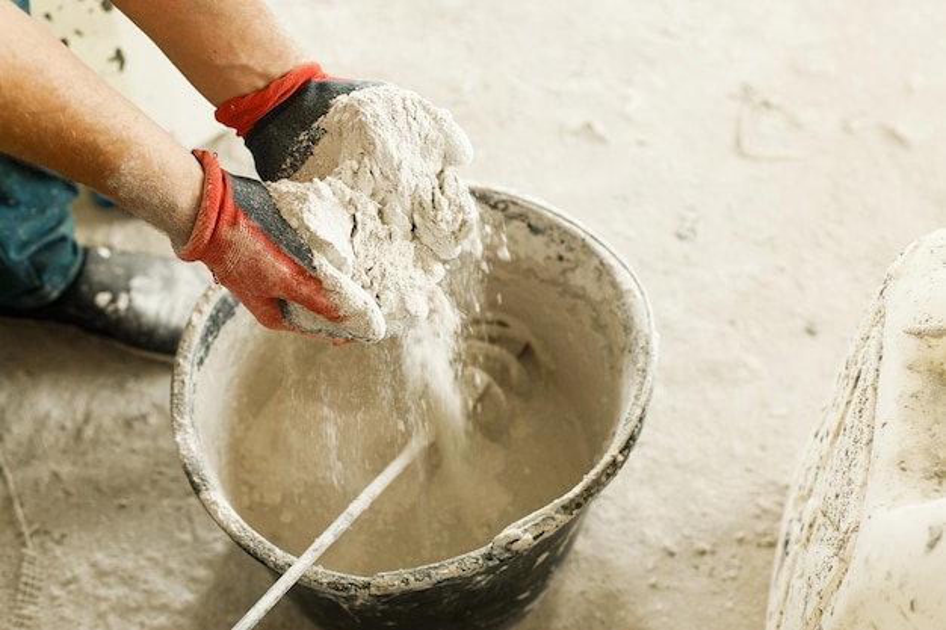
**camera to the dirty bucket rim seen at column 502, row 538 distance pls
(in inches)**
39 inches

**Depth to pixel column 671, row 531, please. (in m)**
1.28 metres

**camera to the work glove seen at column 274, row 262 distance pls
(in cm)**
97 centimetres

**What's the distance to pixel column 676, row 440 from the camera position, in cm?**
135 centimetres

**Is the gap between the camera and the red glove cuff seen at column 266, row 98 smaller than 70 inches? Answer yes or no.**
Yes

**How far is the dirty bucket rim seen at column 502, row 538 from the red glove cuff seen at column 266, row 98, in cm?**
38 centimetres

